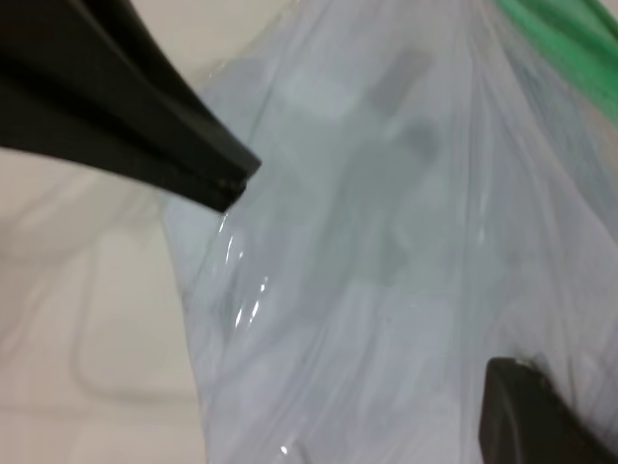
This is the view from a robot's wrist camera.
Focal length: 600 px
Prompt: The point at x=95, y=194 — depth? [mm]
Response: 391 millimeters

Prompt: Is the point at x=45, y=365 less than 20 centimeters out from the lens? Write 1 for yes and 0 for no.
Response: 0

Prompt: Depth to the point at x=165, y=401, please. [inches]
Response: 11.5 inches

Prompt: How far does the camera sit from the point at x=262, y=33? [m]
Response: 0.344 meters

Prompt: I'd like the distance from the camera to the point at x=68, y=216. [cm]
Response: 40.1 centimeters

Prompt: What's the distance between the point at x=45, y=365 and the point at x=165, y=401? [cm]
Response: 11.2 centimeters

